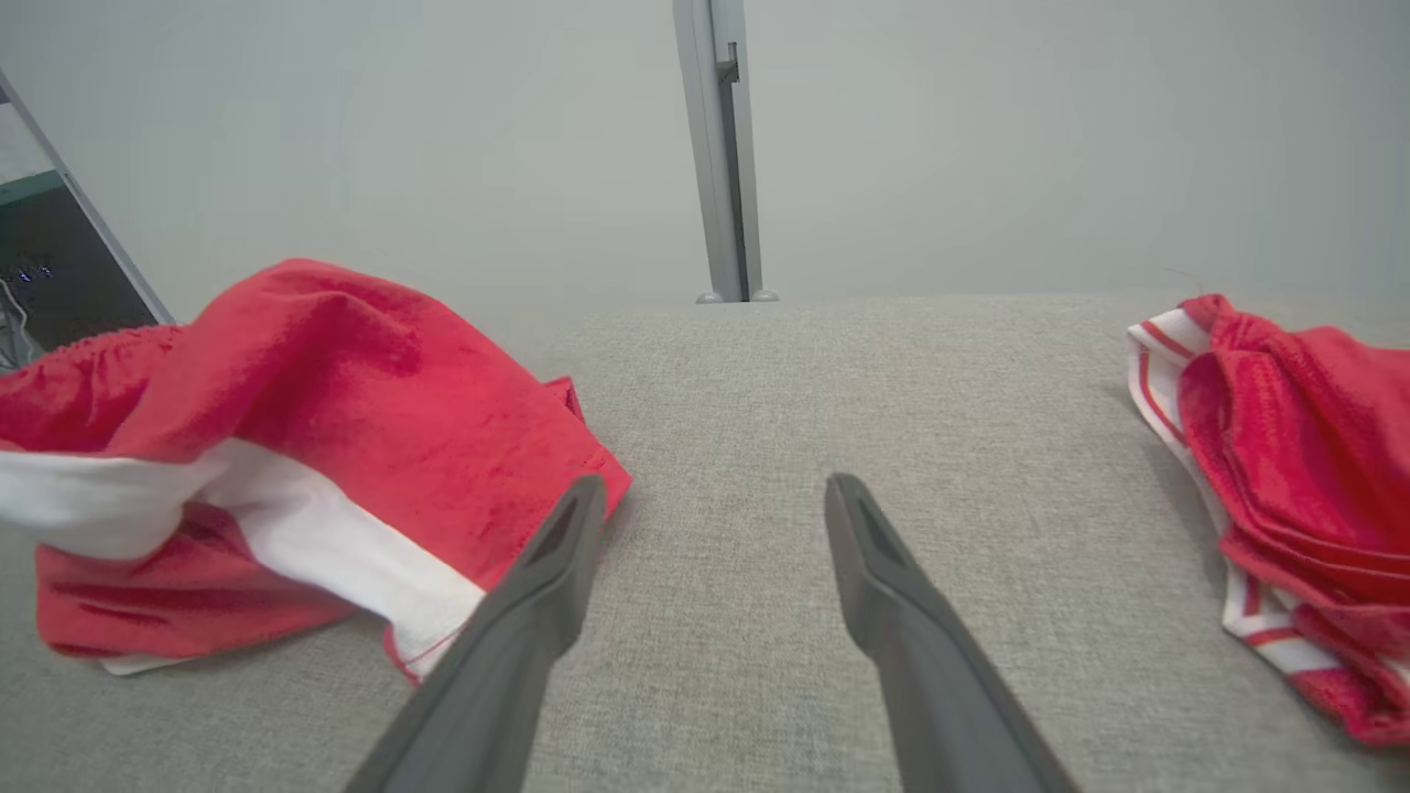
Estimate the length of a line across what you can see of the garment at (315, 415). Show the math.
Actual size ≈ 12.0 cm
Edges: (310, 628), (320, 263)
Size in the image = sqrt((320 - 310)^2 + (628 - 263)^2) = 365 px
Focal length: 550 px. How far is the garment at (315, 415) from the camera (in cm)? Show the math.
Depth = focal length * actual size / size in the image = 550 * 12.0 / 365 = 18.1 cm
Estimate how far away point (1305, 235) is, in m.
0.497
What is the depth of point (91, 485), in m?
0.130
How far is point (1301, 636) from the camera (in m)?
0.127
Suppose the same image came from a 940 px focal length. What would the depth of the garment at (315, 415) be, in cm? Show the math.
Depth = focal length * actual size / size in the image = 940 * 12.0 / 365 = 30.9 cm
